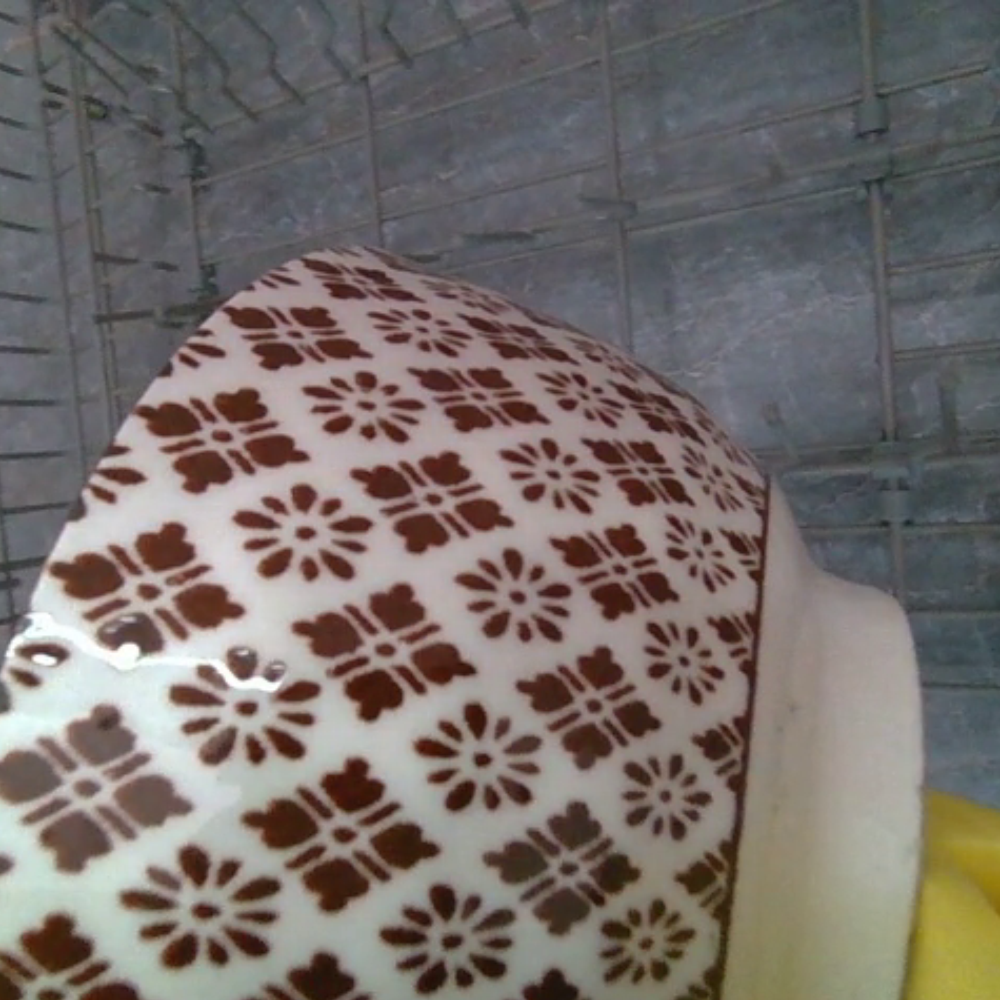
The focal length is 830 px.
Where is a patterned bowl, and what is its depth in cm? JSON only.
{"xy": [434, 678], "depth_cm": 5.5}
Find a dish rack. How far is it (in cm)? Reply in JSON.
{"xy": [843, 211], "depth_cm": 30.8}
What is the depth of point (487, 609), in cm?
5.8
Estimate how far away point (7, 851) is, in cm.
4.9
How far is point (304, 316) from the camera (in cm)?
7.1
